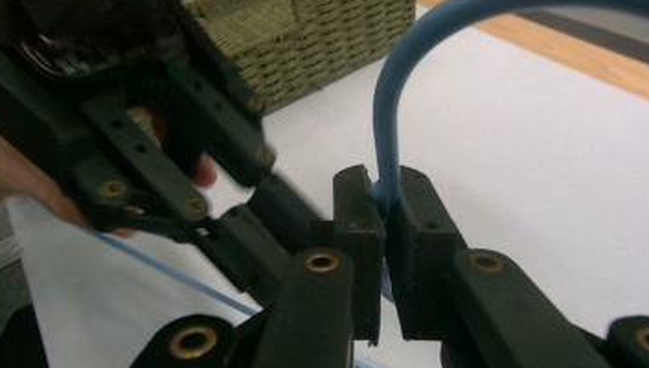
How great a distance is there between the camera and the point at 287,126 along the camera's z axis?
1.226 ft

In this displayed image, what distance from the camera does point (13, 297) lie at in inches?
41.52

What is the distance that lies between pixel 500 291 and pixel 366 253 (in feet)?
0.087

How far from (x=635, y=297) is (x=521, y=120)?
0.560 ft

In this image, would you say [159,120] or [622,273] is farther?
[622,273]

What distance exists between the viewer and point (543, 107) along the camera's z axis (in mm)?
360

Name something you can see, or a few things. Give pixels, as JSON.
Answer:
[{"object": "hanger", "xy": [390, 118]}]

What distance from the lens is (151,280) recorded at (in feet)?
0.915

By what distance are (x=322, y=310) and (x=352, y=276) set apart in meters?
0.011

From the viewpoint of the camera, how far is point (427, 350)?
0.756ft

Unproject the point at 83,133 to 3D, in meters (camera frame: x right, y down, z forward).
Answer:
(-0.074, -0.016, 0.125)

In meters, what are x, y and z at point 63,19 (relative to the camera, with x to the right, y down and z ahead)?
(-0.074, -0.047, 0.115)

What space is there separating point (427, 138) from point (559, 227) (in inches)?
4.95

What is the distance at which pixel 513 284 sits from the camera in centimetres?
6.4

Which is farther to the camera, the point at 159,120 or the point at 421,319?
the point at 159,120

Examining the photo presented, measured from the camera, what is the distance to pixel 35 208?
0.332 metres

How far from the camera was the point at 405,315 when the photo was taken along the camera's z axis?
80mm

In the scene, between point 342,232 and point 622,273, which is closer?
point 342,232
